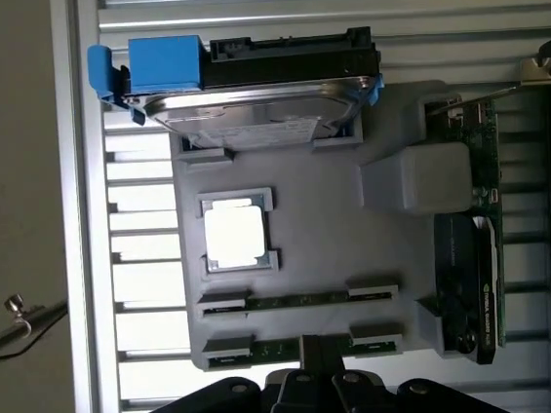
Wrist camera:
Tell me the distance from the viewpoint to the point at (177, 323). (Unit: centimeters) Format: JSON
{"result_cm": 30.8}

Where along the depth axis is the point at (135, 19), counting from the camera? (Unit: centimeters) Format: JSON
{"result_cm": 30.4}

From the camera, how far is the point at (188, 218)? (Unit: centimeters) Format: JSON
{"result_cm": 29.9}

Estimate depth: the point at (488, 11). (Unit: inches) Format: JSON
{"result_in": 11.5}

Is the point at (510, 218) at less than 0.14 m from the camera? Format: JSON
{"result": false}

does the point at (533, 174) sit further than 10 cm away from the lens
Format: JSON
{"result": true}

